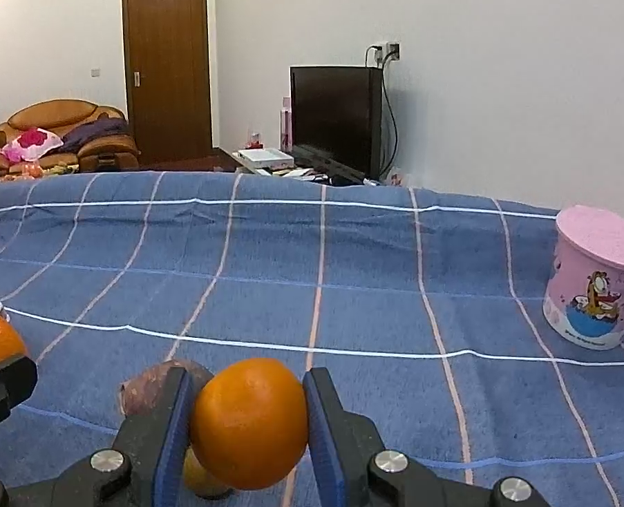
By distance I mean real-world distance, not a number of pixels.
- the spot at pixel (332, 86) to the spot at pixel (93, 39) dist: 3.12 m.
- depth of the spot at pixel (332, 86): 1.75 m.
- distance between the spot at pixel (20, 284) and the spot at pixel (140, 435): 0.34 m.
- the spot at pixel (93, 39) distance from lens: 3.43 m.
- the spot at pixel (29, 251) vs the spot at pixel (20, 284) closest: The spot at pixel (20, 284).
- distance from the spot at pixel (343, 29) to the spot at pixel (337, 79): 0.38 m.
